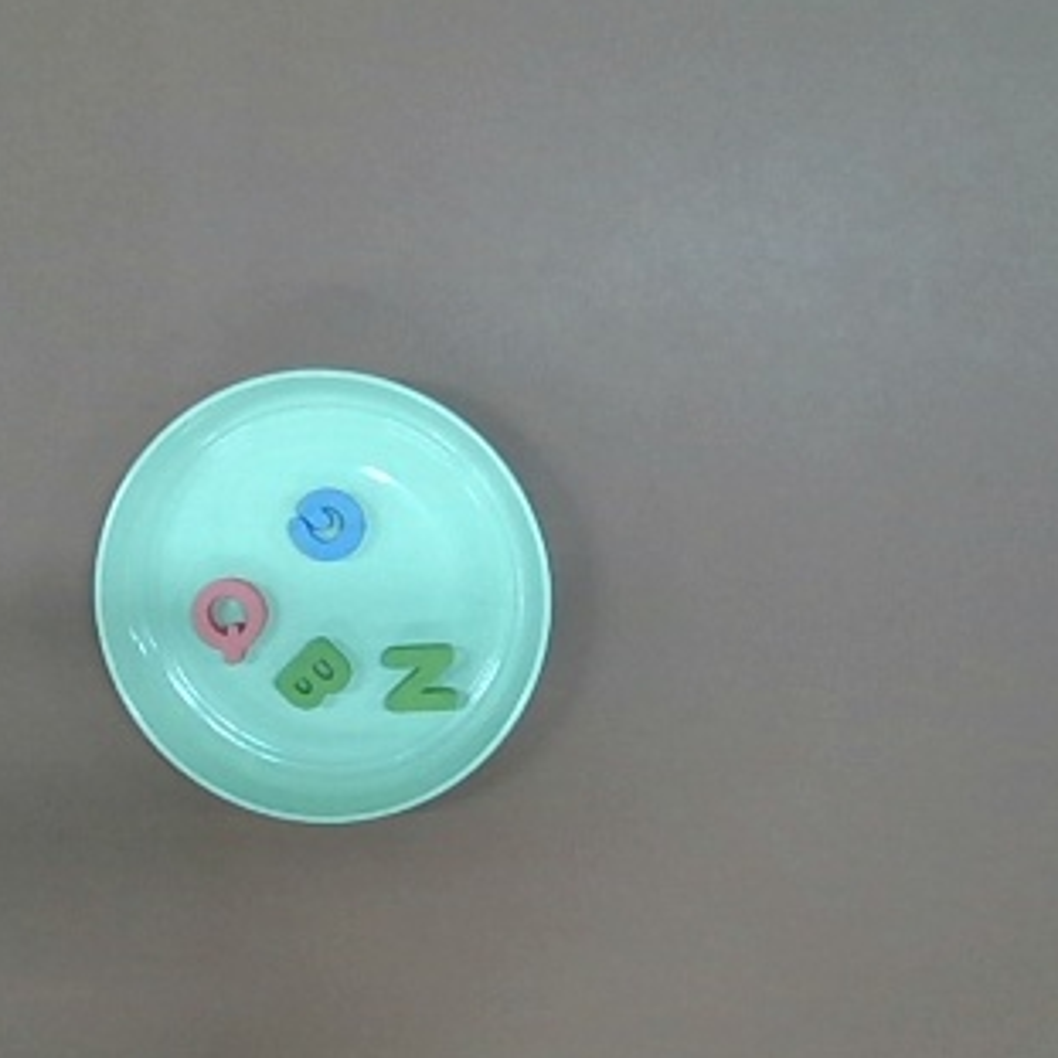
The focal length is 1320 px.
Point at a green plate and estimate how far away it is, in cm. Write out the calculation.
Pixel: (321, 552)
Opposite edges: (96, 597), (549, 597)
Apparent size = 549 - 96 = 453 px
Actual size ≈ 19.7 cm
Depth = focal length × actual size / apparent size = 1320 × 19.7 / 453 = 57.4 cm
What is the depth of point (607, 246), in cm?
56.3
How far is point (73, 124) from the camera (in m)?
0.562
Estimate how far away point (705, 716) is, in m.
0.598
